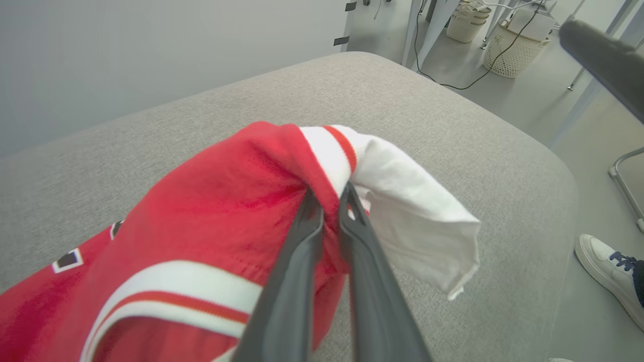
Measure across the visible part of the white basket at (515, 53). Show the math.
Physical size ≈ 33.7 cm
Endpoints: (488, 41), (532, 61)
Size in the image = √((532 − 488)² + (61 − 41)²) = 48 px
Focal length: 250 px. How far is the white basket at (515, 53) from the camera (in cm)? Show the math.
Depth = focal length × physical size / size in the image = 250 × 33.7 / 48 = 175.5 cm
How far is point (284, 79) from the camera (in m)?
0.397
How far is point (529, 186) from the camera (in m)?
0.319
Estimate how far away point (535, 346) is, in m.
0.192
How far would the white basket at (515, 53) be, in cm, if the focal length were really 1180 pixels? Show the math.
Depth = focal length × physical size / size in the image = 1180 × 33.7 / 48 = 828.5 cm
